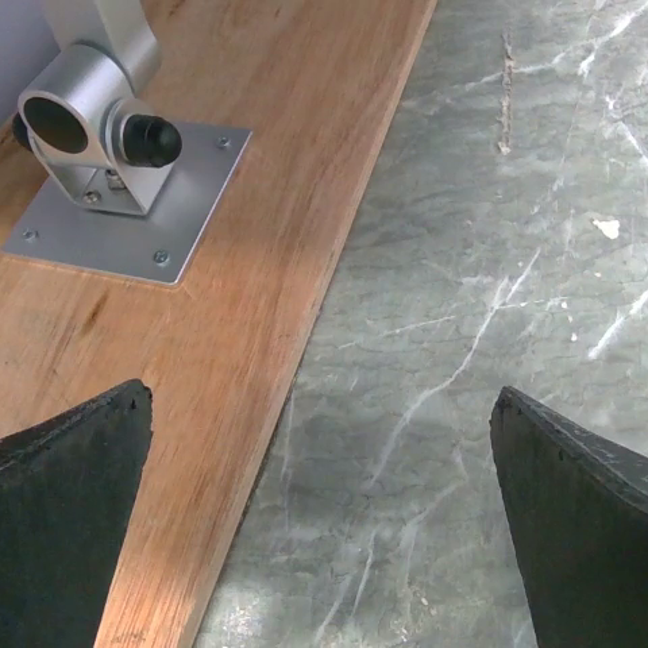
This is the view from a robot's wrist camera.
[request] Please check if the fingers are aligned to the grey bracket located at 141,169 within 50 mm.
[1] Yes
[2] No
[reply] 2
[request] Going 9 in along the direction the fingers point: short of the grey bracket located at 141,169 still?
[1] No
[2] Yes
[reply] 1
